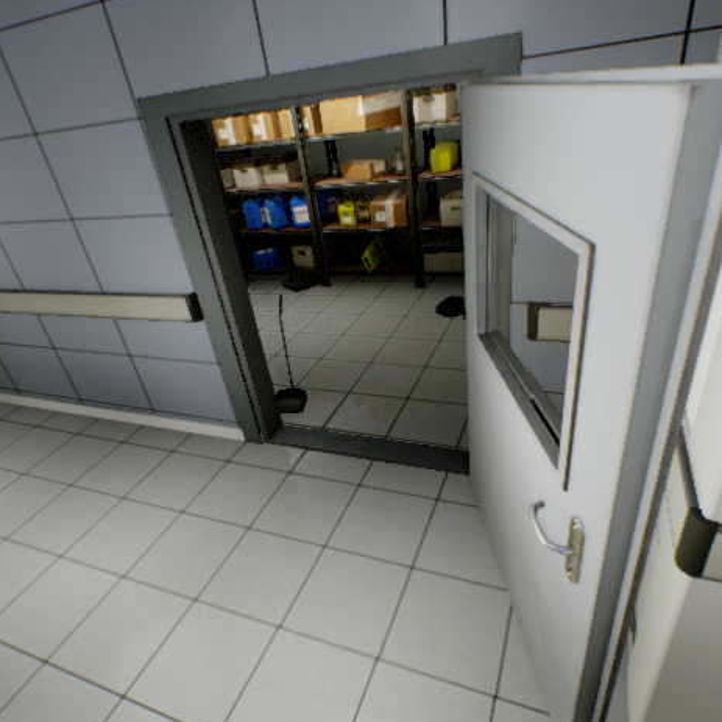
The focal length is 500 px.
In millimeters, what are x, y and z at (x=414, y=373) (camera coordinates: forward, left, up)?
(4195, -440, -120)

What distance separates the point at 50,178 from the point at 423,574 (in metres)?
3.19

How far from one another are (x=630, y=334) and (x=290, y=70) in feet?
6.58

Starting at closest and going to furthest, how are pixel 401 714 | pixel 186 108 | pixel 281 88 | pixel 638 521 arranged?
pixel 638 521
pixel 401 714
pixel 281 88
pixel 186 108

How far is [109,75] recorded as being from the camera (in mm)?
2648

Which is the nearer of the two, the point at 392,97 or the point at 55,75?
the point at 55,75

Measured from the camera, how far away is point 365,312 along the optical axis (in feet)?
18.0

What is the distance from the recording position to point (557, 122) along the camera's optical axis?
1.15 metres

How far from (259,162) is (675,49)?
16.8 feet

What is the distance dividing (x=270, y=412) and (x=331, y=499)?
0.87 meters

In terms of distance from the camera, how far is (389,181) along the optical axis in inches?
214

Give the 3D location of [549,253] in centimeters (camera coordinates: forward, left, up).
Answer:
(224, -83, 47)

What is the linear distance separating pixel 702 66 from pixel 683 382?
0.50 metres

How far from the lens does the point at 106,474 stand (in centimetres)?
351

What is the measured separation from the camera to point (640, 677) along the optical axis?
1.64 meters

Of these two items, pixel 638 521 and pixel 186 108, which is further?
pixel 186 108

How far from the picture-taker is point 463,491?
9.53ft

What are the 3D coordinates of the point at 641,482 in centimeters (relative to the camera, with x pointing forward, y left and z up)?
(105, -60, -26)

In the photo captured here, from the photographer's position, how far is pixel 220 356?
130 inches

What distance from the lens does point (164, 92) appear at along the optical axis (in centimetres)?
258

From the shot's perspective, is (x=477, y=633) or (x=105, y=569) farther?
(x=105, y=569)

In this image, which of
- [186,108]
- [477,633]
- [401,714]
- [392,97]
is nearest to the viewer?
[401,714]

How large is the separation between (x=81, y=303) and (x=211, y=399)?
111cm
